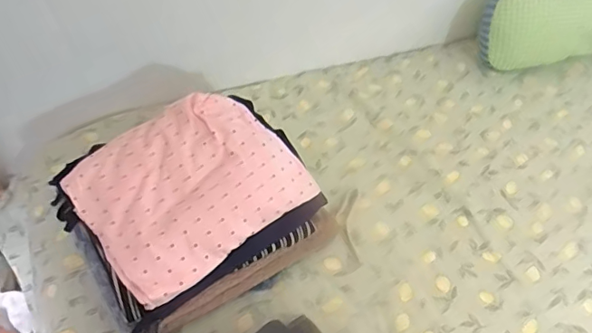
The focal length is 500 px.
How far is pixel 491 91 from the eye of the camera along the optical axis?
3.283ft

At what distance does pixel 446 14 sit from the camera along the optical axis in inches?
39.90

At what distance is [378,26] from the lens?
96.4 centimetres

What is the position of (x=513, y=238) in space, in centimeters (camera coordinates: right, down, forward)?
(35.3, 11.7, 81.7)

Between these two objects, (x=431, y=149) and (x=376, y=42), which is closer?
(x=431, y=149)

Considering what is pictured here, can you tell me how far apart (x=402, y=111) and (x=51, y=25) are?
615 mm

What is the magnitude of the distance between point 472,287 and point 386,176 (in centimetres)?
22.6

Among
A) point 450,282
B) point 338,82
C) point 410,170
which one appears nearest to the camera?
point 450,282

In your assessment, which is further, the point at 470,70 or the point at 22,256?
the point at 470,70

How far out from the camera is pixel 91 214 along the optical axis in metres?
0.655

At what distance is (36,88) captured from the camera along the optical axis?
34.37 inches

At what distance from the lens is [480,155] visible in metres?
0.906

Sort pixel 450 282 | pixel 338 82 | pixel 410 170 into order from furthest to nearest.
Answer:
pixel 338 82 > pixel 410 170 > pixel 450 282

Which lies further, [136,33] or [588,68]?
[588,68]

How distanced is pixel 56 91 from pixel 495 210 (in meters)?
0.786

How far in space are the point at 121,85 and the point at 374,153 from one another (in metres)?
0.465

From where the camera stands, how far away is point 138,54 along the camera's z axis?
870 millimetres

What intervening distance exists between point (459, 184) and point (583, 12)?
0.420 meters

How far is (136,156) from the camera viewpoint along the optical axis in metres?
0.678

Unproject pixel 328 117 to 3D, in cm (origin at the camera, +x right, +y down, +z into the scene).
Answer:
(6.0, -9.2, 93.5)

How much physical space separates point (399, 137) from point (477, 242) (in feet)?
0.755

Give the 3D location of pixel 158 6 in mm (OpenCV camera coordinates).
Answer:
(-217, -253, 797)

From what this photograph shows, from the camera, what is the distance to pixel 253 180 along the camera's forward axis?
2.154 ft
